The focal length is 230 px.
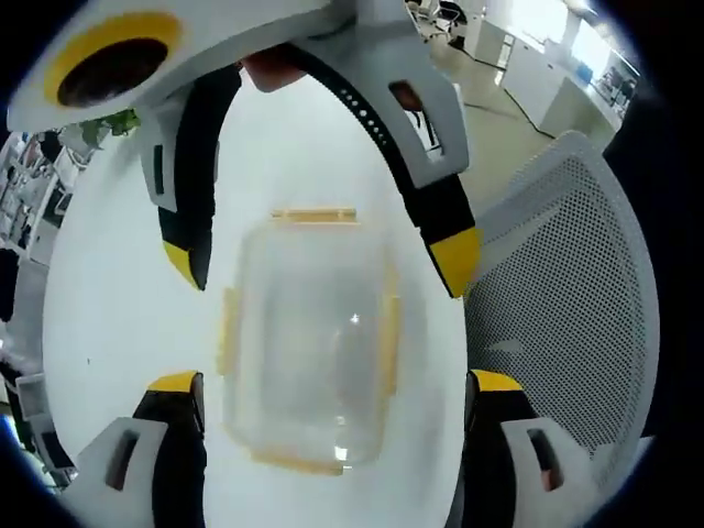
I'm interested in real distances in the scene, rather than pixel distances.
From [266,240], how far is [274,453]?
22.5 centimetres

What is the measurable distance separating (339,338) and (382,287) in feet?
0.199

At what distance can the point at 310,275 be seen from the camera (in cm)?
22.1

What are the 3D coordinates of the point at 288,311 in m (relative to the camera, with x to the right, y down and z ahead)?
(-0.055, 0.042, 0.212)

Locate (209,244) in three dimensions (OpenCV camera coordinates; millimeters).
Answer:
(-72, -12, 107)

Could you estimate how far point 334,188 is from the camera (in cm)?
25.0

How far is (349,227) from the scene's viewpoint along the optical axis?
23.4 cm

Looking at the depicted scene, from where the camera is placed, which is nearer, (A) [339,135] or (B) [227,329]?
(B) [227,329]

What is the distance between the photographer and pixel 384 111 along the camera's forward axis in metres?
0.058

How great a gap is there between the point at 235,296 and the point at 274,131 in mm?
242

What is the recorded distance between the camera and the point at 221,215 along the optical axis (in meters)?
0.252

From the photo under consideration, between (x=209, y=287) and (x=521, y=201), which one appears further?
(x=209, y=287)

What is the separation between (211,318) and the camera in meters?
0.214

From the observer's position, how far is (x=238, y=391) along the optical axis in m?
0.190

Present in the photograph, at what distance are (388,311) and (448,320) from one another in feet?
0.191

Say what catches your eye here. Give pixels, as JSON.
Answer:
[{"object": "clear plastic food container", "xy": [314, 340]}, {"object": "white table", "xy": [121, 330]}]

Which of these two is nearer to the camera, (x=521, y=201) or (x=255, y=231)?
(x=521, y=201)

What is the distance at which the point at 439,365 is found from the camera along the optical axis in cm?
18.7
